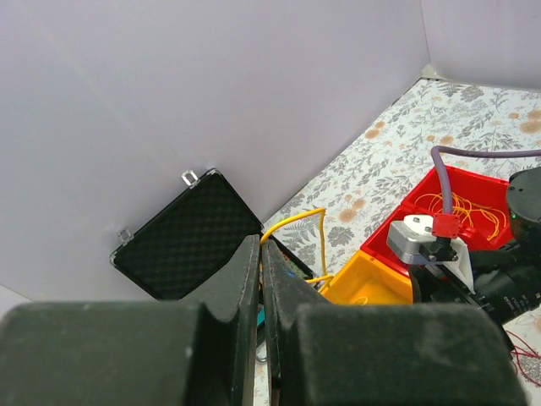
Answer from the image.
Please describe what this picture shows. The picture shows dark gripper parts in front of a floral-patterned surface holding an open black case, red and yellow containers, and a dark mechanical device with a purple cable, beside a plain pale wall.
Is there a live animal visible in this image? No, there is not.
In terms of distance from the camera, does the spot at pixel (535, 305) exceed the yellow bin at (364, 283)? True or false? false
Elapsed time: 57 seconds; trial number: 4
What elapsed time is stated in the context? 57 seconds
